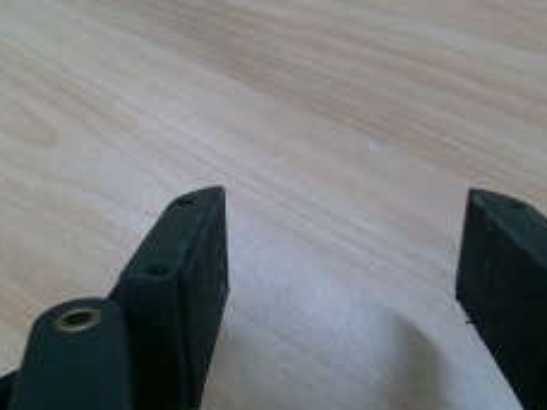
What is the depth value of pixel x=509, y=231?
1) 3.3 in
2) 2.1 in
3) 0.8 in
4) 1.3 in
1
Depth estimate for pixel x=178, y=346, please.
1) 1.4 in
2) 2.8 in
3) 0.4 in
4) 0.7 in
2
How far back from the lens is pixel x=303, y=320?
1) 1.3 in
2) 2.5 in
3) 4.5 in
3
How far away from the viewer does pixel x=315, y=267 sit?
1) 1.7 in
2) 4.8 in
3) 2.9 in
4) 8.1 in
2
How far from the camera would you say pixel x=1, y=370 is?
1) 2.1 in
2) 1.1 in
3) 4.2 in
3
